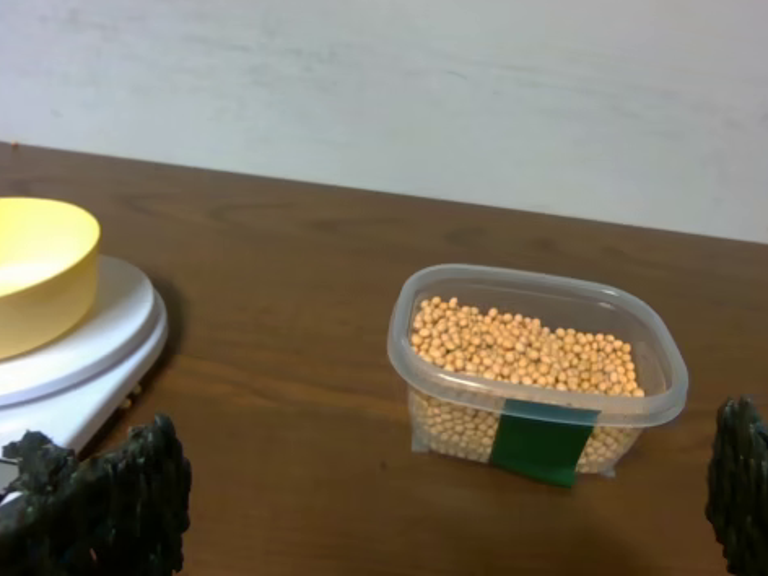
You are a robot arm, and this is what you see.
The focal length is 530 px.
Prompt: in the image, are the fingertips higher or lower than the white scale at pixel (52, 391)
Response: Lower

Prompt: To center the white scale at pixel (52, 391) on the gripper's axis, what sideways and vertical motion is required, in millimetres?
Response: Left: 199 millimetres; down: 94 millimetres

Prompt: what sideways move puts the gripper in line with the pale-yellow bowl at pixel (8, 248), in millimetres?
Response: Left: 265 millimetres

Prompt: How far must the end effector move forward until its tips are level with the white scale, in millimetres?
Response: 149 millimetres

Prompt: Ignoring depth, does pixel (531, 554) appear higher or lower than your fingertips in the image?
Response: Lower

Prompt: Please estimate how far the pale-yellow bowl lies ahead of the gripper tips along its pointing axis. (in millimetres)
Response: 228 millimetres

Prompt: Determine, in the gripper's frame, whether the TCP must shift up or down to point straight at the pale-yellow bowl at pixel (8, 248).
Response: Down

